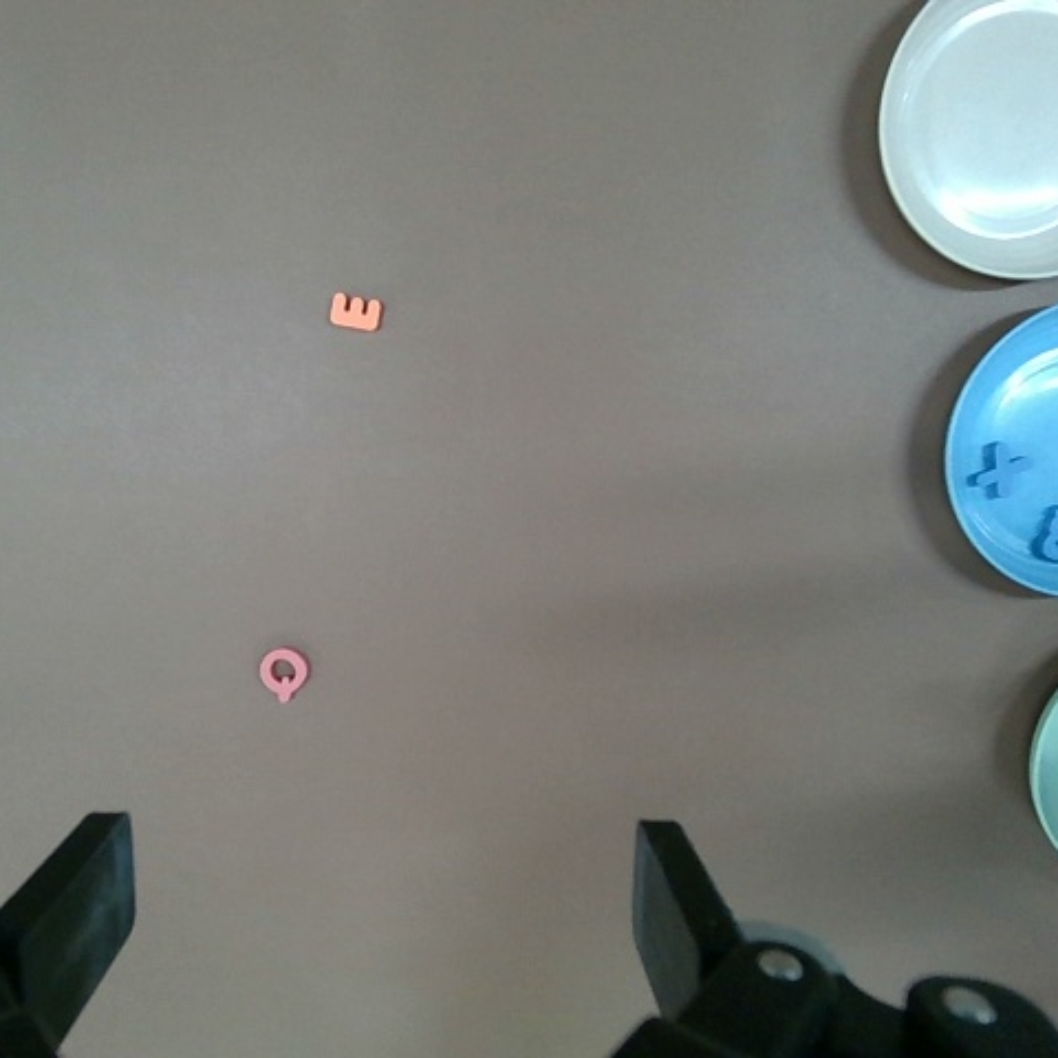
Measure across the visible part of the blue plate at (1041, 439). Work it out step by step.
True span ~ 18.2 cm
Edges: (1041, 314), (1041, 591)
Span in pixels = 591 - 314 = 277 px
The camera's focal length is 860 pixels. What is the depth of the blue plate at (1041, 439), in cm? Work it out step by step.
Distance = focal length * true span / span in pixels = 860 * 18.2 / 277 = 56.5 cm
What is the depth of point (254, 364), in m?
0.580
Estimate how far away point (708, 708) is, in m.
0.605
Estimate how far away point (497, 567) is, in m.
0.595
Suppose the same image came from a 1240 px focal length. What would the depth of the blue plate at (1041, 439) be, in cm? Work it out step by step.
Distance = focal length * true span / span in pixels = 1240 * 18.2 / 277 = 81.5 cm
